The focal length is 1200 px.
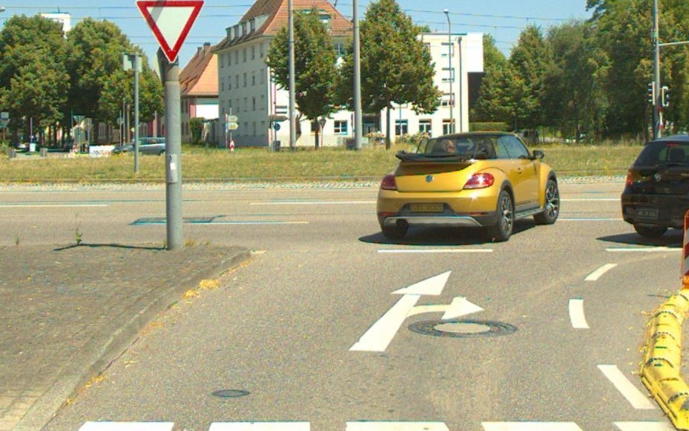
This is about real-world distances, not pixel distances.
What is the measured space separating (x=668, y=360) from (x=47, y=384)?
12.5ft

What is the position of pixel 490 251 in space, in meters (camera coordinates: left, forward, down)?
(-1.82, 14.95, 0.43)

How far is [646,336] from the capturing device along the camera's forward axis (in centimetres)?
888

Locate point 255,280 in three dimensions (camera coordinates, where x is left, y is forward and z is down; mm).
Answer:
(916, 12438, 633)

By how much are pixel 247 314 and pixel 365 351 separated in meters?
1.89

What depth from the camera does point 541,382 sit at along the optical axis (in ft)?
24.1

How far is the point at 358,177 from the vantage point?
30334 mm

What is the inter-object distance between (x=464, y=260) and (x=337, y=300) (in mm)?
3624

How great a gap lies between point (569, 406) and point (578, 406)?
0.36 feet

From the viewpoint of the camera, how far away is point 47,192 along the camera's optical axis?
28776 mm

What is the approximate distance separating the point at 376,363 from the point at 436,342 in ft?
2.35

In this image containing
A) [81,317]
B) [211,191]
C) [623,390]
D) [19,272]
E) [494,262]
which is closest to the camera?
[623,390]

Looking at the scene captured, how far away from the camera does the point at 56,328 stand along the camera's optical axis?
28.1 ft

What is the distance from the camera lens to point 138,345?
8.57 m

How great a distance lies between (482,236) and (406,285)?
5317 mm

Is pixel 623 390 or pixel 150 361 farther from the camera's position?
pixel 150 361

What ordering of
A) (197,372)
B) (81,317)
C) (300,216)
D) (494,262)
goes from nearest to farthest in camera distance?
1. (197,372)
2. (81,317)
3. (494,262)
4. (300,216)

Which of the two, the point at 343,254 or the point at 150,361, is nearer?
the point at 150,361

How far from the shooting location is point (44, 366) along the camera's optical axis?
7.43m

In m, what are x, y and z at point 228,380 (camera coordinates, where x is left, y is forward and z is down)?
(0.70, 7.32, 0.95)

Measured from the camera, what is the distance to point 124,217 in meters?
20.9

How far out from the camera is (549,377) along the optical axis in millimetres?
7442

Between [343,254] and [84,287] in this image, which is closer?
[84,287]
